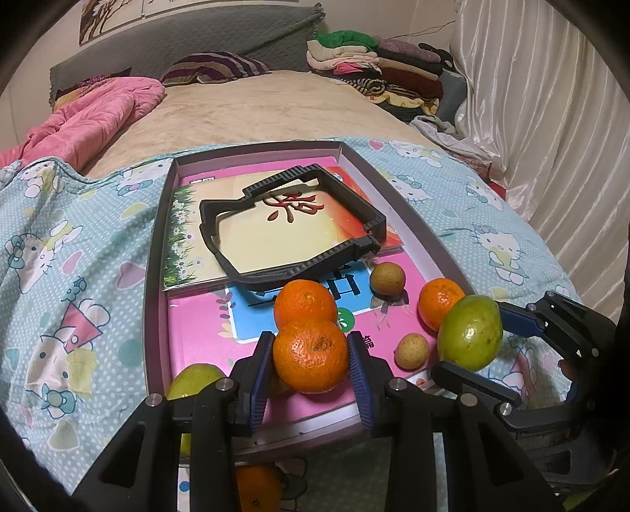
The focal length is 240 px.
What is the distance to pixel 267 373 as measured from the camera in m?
0.094

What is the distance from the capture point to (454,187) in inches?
13.02

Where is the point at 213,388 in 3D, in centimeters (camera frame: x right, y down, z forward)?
(-3.5, 4.0, 7.4)

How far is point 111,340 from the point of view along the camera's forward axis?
0.124m

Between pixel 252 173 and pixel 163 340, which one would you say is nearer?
pixel 163 340

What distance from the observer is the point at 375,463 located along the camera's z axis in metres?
0.111

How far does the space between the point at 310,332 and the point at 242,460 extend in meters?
0.072

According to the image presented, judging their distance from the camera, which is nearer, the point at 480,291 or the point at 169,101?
the point at 480,291

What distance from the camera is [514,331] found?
11.9cm

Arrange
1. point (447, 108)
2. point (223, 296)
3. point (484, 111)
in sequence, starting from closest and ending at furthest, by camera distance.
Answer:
1. point (223, 296)
2. point (484, 111)
3. point (447, 108)

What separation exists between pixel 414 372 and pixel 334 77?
63.70 inches

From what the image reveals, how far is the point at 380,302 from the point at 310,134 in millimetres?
357

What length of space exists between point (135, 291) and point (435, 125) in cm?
166.4

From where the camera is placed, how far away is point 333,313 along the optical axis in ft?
0.457

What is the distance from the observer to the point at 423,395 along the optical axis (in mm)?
70

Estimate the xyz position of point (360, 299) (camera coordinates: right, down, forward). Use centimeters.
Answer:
(3.6, 1.8, 18.0)

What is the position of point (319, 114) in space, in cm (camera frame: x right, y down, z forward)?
(1.8, -39.0, 49.4)

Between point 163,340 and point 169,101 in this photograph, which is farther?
point 169,101

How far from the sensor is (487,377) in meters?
0.144

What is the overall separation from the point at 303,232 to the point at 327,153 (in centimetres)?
16.9

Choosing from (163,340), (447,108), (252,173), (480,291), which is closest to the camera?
(163,340)

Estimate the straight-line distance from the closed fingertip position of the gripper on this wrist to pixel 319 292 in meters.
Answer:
0.026

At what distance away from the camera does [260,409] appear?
3.09 inches

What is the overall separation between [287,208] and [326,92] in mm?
784

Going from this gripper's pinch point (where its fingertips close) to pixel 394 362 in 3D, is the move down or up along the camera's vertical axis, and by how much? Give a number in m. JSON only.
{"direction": "down", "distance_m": 0.025}

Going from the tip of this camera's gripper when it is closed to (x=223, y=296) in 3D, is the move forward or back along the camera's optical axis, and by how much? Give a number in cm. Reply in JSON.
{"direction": "forward", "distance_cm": 3.7}

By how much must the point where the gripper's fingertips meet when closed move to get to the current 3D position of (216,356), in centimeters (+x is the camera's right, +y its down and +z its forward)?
(-6.2, 1.7, 1.1)
